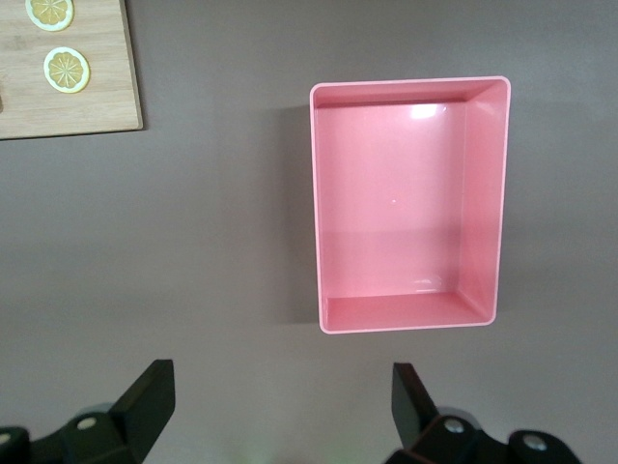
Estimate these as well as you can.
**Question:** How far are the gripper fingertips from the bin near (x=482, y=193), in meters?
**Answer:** 0.446 meters

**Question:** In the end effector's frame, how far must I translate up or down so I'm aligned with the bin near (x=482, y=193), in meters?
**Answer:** up: 0.073 meters

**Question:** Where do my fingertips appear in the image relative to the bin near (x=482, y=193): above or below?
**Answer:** below

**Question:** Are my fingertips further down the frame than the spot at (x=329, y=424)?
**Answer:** no

